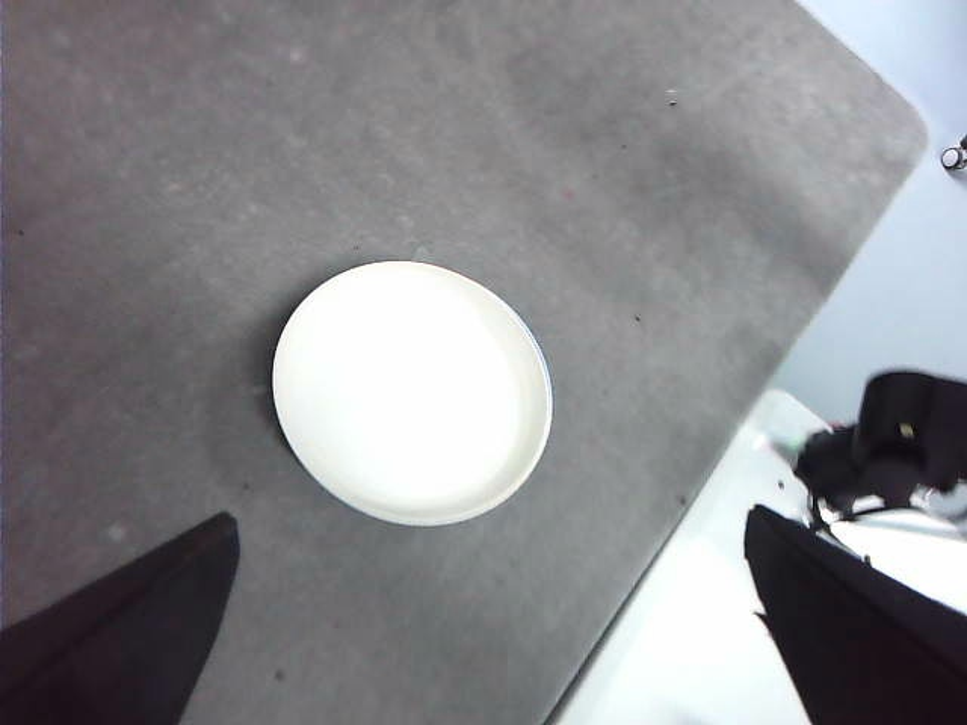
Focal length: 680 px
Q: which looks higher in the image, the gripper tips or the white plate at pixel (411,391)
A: The white plate at pixel (411,391).
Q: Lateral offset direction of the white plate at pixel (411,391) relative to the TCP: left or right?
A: Left.
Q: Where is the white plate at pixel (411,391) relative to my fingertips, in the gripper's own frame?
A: 6.3 cm left / 12.8 cm down / 36.7 cm forward.
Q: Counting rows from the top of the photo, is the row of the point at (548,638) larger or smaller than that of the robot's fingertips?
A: Larger.
